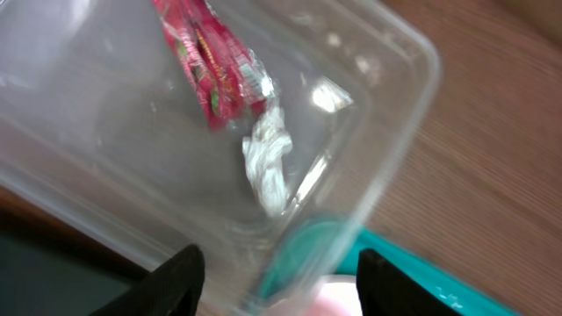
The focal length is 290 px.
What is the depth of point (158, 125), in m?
0.243
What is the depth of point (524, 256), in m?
0.280
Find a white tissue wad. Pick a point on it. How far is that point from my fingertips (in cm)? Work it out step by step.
Where the fingertips would meet: at (279, 259), depth ≈ 9.5 cm
White tissue wad: at (268, 145), depth ≈ 24.1 cm
Ahead = object depth - fingertip depth = 24.1 - 9.5 = 14.6 cm
Right of the fingertips ≈ -1.1 cm
Down from the fingertips ≈ -4.5 cm
Total distance = sqrt(ahead^2 + right^2 + down^2) = sqrt(14.6^2 + (-1.1)^2 + (-4.5)^2) = 15.3 cm
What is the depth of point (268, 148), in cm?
24.1
